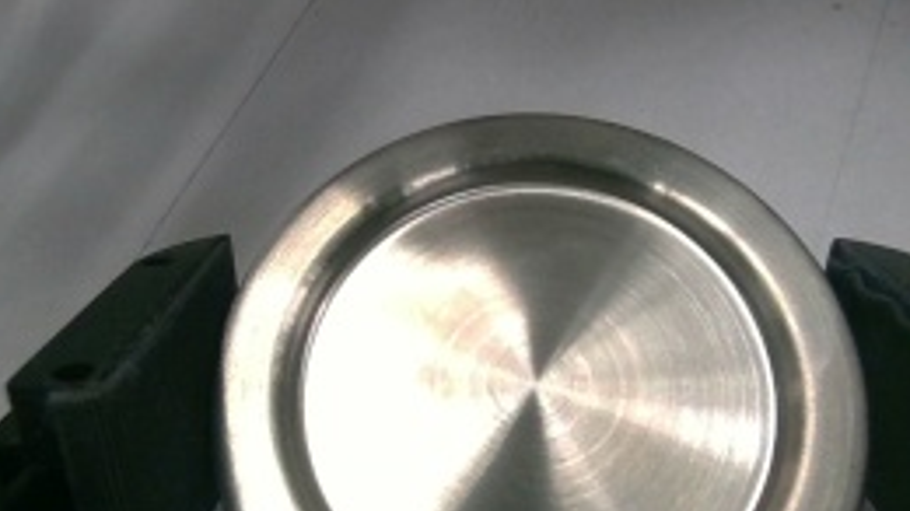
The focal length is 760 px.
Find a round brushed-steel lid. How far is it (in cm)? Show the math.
Location: (544, 418)
Endpoints: (225, 421), (862, 421)
Apparent size = 862 - 225 = 637 px
Physical size: about 6.1 cm
Distance = focal length * physical size / apparent size = 760 * 6.1 / 637 = 7.3 cm
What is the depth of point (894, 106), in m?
0.118
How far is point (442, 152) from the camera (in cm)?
8.7
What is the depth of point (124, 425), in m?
0.066
